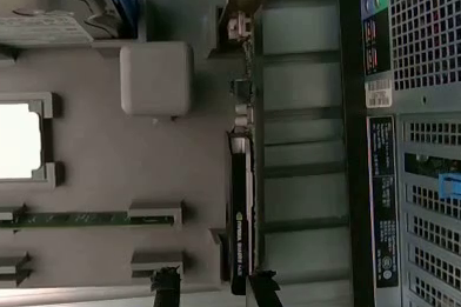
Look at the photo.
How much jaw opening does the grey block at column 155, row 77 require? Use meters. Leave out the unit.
0.028

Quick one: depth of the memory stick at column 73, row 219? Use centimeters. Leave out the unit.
31.2

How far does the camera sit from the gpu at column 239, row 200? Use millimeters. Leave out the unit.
254

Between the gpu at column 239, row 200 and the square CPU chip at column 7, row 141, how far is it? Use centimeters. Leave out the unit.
16.0

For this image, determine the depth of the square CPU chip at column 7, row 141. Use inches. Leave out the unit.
12.1

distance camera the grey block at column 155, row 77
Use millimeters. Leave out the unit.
183

